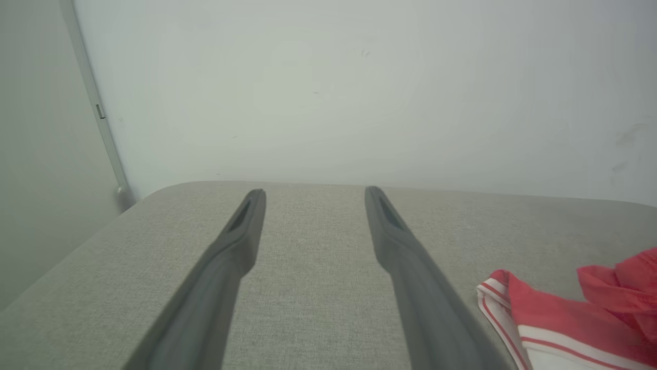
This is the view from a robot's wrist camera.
For the spot at pixel (601, 166) versus the spot at pixel (51, 197), closer to the camera is the spot at pixel (51, 197).
The depth of the spot at pixel (588, 71) is 57.1 centimeters.
The range from the camera to the spot at pixel (437, 39) is 55.5 centimeters.
